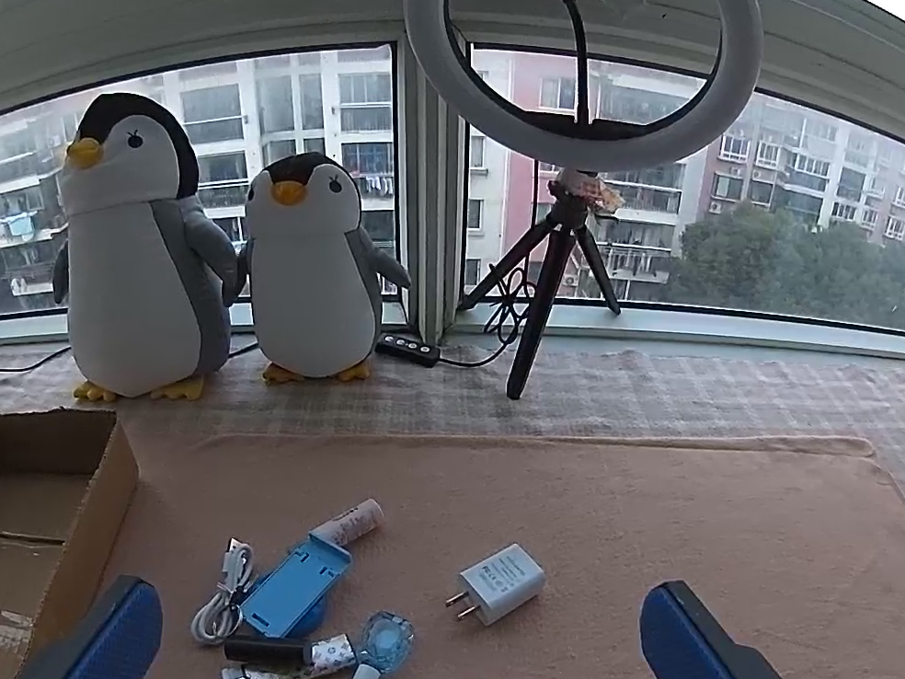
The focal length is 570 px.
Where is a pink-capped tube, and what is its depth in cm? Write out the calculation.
Pixel: (351, 519)
Opposite edges: (326, 541), (382, 511)
Apparent span = √((382 - 326)² + (541 - 511)²) = 64 px
Actual span ≈ 4.6 cm
Distance from the camera = focal length · actual span / apparent span = 570 · 4.6 / 64 = 41.0 cm
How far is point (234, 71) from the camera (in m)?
0.48
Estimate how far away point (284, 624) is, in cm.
32.6
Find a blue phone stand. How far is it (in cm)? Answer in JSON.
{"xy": [297, 591], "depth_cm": 34.5}
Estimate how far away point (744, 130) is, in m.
0.49
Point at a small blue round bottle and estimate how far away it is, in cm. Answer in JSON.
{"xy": [386, 643], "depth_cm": 32.0}
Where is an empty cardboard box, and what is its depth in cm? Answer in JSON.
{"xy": [1, 562], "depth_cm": 36.5}
